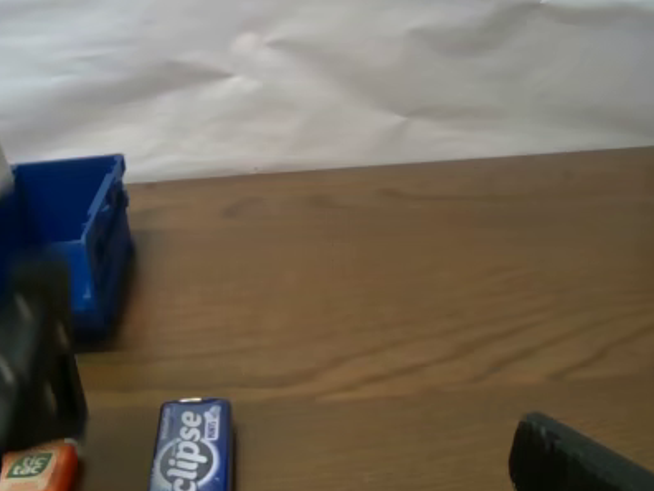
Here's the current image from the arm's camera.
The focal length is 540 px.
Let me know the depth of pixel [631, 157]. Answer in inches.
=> 25.8 in
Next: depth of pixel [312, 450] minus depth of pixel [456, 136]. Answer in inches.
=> -13.3 in
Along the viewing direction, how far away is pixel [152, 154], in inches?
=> 22.6 in
